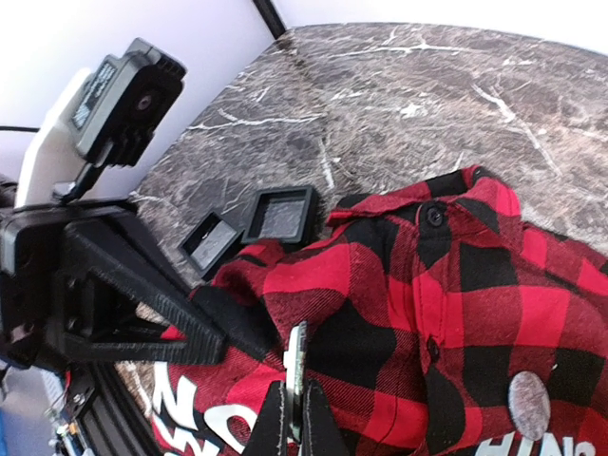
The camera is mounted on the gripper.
Cropping away the half of the image with the part of the plaid garment at pixel (433, 296), which half would be kept, right or left?
left

Where, left or right, would the small dark button at pixel (433, 214) be in a top-bottom flipped copy of the picture?
right

